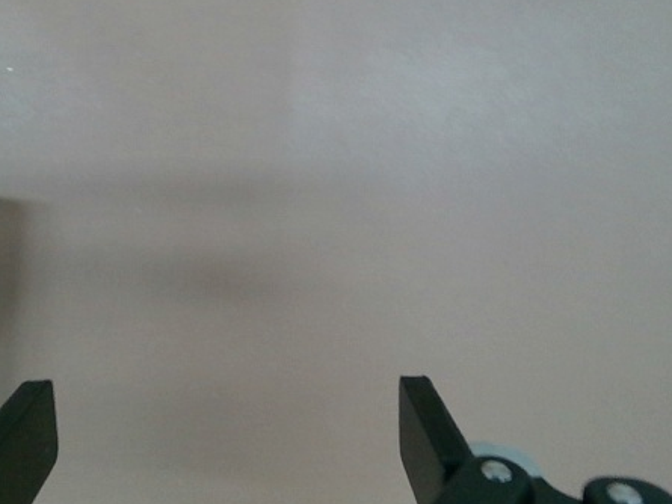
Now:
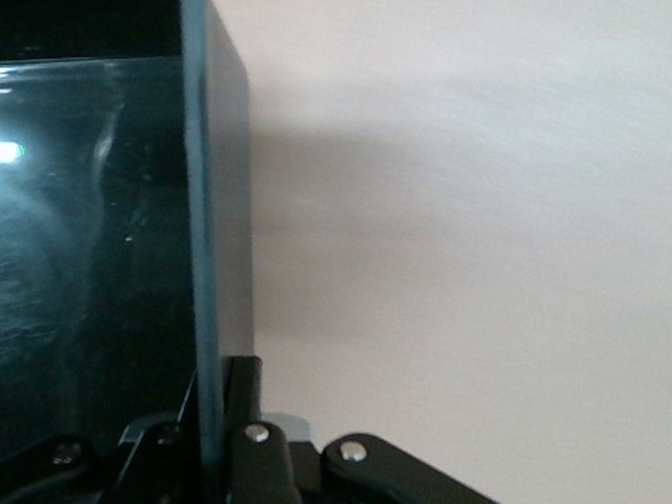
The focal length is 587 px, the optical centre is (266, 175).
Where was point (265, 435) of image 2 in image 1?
on the gripper
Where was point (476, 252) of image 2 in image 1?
[401, 129]
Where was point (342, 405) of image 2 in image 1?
[337, 216]
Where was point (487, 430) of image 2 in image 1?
[412, 221]
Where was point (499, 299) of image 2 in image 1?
[414, 152]
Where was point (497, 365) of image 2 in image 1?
[415, 187]
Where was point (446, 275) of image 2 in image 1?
[387, 142]
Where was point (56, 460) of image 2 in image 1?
on the gripper
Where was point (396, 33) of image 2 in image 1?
[356, 21]
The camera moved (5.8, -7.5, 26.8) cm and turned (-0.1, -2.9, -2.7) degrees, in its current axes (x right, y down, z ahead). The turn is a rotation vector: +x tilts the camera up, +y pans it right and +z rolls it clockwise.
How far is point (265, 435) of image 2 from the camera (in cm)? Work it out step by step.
In image 1: it moves with the camera, so can't triangulate
Depth ≈ 11.6 cm
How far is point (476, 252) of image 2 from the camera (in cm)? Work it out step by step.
In image 1: (401, 129)
Lens distortion: small
Corrected for the turn = (401, 129) rotated by (0.1, 2.9, 2.7) degrees = (435, 135)
Shift in y = 135 - 252 = -117 px
Pixels from centre = 135 - 175 = -40 px
Depth = (focal length · move down - pixels from centre · move ahead) / shift = (587 · (-7.5) - (-40) · 26.8) / (-117) = (-4402.5 - (-1072)) / (-117) = -3330.5 / (-117) = 28.5 cm
